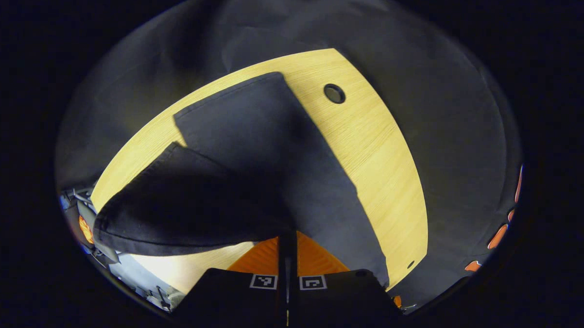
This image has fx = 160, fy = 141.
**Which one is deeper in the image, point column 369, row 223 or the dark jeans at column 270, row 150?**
Point column 369, row 223

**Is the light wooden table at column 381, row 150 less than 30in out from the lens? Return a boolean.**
True

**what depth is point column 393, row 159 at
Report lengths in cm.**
36.5cm

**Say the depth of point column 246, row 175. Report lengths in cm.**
23.8cm

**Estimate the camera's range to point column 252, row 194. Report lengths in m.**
0.227m

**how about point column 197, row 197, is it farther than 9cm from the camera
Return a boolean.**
True

